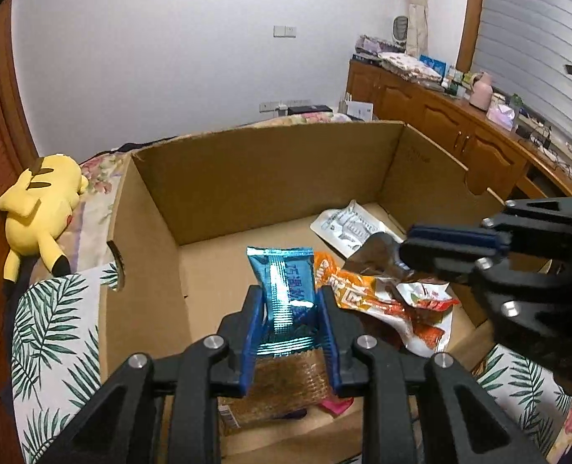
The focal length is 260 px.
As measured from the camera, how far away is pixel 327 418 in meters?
0.16

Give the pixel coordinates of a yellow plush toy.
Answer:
[40, 209]

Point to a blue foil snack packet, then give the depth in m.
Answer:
[286,284], 0.118 m

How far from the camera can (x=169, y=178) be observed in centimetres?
21.6

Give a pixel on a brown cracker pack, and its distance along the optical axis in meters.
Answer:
[286,384], 0.149 meters

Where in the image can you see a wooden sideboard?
[440, 118]

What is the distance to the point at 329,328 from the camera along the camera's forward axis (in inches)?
3.48

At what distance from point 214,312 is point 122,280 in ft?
0.38

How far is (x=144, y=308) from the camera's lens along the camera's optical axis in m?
0.14

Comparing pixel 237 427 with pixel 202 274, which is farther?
pixel 202 274

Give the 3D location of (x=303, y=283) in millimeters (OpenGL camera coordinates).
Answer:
(8, -24, -119)

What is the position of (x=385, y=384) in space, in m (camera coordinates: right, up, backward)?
(0.027, -0.042, -0.057)

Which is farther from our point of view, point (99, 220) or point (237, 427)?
point (99, 220)

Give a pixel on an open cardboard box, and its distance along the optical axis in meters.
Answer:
(253,168), 0.243 meters

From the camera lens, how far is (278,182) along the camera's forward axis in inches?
10.49

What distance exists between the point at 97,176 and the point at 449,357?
108.1 cm

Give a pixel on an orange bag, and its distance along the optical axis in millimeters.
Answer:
[361,288], 234 millimeters

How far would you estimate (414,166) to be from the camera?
27.1 centimetres

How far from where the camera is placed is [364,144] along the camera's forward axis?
0.27m

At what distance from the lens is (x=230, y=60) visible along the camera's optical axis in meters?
1.44

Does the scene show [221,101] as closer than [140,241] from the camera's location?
No

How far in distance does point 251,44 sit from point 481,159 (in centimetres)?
160.5

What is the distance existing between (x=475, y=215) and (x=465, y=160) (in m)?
1.26
